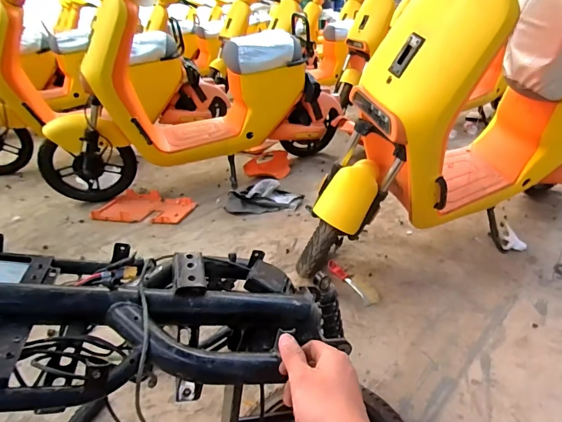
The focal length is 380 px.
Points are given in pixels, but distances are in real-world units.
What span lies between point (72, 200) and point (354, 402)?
1661mm

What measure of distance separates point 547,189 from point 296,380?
173.0 cm

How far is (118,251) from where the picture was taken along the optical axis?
529 millimetres

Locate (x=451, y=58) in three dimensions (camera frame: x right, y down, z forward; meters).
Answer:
(0.368, -0.329, 0.763)

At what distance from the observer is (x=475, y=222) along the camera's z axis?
4.633 ft

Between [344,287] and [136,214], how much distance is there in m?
0.942

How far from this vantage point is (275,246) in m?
1.390

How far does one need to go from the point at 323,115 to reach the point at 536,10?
44.74 inches

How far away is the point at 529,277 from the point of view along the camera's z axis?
44.62 inches

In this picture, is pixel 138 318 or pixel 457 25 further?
pixel 457 25

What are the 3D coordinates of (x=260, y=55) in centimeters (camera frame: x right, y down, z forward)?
(-8.7, -67.5, 160.2)

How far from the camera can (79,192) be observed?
66.22 inches

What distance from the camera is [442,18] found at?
0.774m

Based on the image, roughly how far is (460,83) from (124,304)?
0.750 m

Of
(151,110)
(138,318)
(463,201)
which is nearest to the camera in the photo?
(138,318)

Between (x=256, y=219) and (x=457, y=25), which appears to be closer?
(x=457, y=25)

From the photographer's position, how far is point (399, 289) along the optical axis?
1129 mm

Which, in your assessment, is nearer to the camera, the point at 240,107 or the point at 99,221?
the point at 99,221

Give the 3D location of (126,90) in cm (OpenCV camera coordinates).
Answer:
(-59.3, -46.9, 148.8)

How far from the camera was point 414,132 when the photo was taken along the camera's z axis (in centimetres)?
84.2

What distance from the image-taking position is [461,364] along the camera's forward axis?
89.7cm

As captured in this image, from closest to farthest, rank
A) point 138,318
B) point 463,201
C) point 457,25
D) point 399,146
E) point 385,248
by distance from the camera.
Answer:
point 138,318
point 457,25
point 399,146
point 463,201
point 385,248

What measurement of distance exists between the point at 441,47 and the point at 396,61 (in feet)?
0.356
